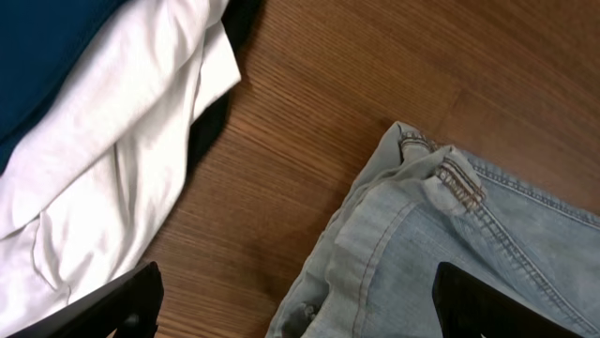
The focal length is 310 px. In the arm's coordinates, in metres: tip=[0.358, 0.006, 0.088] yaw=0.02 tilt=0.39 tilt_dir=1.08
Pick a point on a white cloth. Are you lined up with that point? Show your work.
White cloth: pixel (92, 177)
Spot straight below the gripper: (268, 204)
Error right in the picture ≈ -0.090 m
Error up in the picture ≈ 0.022 m
Picture right, in the arm's axes = (cos(yaw), sin(yaw)) = (cos(0.02), sin(0.02)) = (1.000, 0.020)
Picture up, in the arm's axes = (-sin(yaw), cos(yaw)) = (-0.020, 1.000)
Move = error right × picture right + error up × picture up = -0.090 × (1.000, 0.020) + 0.022 × (-0.020, 1.000) = (-0.090, 0.020) m
New position = tip + move = (0.358, 0.006) + (-0.090, 0.020) = (0.268, 0.026) m
Length of the move = √((-0.090)² + 0.020²) = 0.092 m
Lined up (within 0.02 m)? 0.092 ≥ 0.02, so no
